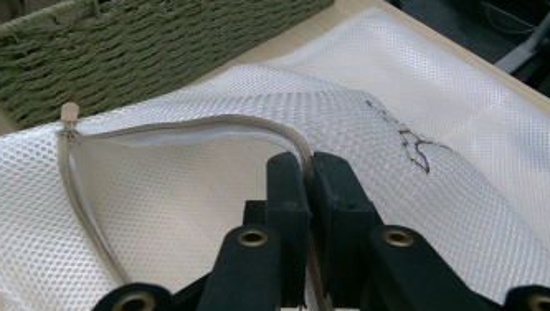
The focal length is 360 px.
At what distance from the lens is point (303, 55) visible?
37.8 centimetres

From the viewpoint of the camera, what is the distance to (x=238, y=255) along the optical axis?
67 millimetres

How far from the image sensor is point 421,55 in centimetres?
37.1

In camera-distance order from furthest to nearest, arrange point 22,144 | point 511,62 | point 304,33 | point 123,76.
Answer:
point 511,62
point 304,33
point 123,76
point 22,144

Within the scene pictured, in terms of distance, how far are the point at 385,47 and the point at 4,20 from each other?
0.360 meters

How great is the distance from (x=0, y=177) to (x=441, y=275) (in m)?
0.196

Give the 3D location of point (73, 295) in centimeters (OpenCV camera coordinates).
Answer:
(-10.9, 7.6, 19.3)

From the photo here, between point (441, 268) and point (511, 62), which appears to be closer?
point (441, 268)

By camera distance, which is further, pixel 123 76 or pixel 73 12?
pixel 123 76

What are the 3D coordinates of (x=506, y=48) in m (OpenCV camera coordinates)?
(0.947, -0.436, 1.467)

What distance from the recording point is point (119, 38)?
10.48 inches

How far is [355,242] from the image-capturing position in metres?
0.078

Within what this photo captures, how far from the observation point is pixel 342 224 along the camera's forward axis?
0.077m

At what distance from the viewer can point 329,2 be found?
425 millimetres

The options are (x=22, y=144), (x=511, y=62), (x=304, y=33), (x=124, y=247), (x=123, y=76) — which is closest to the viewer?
(x=22, y=144)

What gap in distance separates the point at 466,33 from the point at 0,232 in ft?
5.662

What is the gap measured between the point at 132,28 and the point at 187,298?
0.831 feet

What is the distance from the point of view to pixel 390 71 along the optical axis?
0.370 metres

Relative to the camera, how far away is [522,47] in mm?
1354

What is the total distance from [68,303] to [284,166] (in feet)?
0.533

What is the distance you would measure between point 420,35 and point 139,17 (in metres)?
0.285

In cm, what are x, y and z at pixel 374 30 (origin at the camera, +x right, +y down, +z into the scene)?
(10.9, -13.7, 39.5)

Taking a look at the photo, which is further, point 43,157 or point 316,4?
point 316,4
